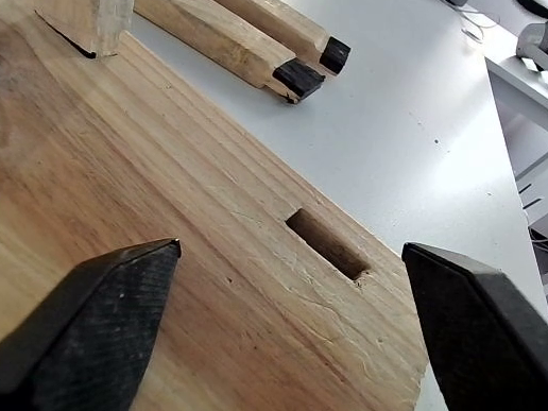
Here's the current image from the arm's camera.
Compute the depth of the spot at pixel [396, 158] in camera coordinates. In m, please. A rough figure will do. Roughly 0.21 m.
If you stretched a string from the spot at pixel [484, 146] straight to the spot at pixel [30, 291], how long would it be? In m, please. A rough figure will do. About 0.34 m, straight-line.
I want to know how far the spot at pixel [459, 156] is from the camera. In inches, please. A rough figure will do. About 10 in from the camera.
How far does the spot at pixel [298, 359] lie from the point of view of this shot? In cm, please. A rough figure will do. 9 cm from the camera.
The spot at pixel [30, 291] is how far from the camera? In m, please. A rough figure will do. Depth: 0.09 m.
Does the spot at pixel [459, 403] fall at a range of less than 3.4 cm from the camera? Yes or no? no
